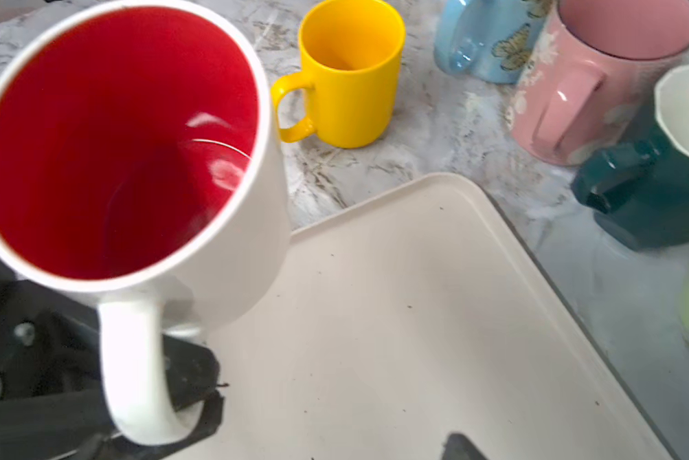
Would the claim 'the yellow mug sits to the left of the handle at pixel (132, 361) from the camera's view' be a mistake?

yes

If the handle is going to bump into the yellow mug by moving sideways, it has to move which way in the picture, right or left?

right

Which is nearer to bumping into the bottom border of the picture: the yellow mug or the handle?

the handle

